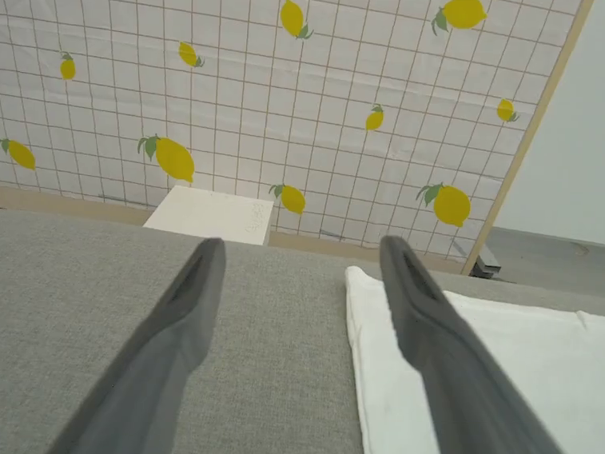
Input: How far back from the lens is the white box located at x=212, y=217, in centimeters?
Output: Around 78.0cm.
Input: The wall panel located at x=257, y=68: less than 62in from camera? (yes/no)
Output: Yes.
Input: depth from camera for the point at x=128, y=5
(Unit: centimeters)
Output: Its depth is about 67.1cm.
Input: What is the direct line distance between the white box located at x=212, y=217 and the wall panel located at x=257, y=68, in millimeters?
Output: ~297mm
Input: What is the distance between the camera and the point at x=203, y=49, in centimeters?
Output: Estimated at 70.6cm.
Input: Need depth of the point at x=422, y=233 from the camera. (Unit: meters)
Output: Close to 0.891m.
